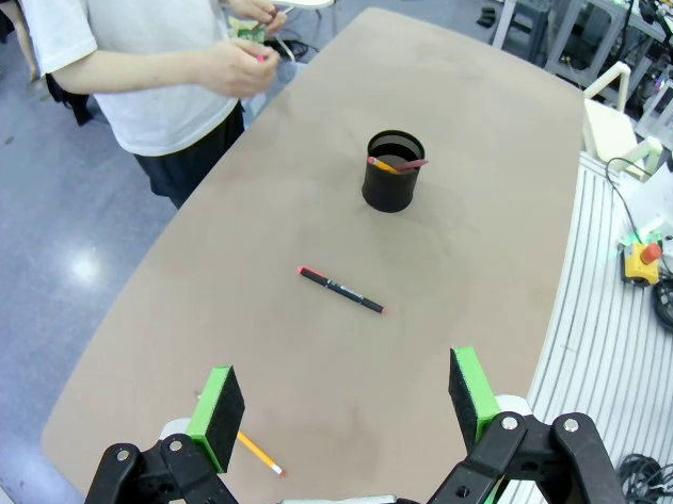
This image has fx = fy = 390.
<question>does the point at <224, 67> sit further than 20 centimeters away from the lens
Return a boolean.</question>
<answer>True</answer>
